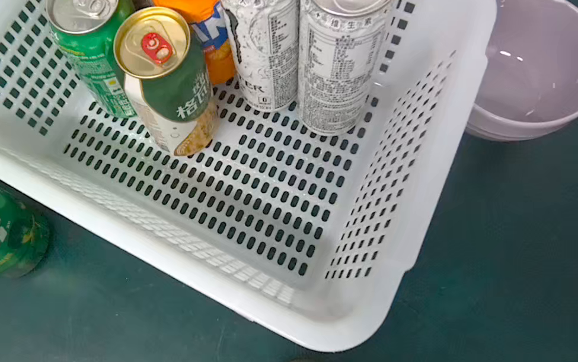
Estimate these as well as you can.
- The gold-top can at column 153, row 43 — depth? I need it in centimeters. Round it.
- 27 cm
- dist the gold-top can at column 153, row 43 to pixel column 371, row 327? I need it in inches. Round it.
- 9 in
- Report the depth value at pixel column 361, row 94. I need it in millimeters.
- 325 mm
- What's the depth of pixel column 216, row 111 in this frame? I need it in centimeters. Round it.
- 36 cm
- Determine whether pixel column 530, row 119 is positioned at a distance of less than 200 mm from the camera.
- no
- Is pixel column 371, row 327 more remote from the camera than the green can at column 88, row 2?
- no
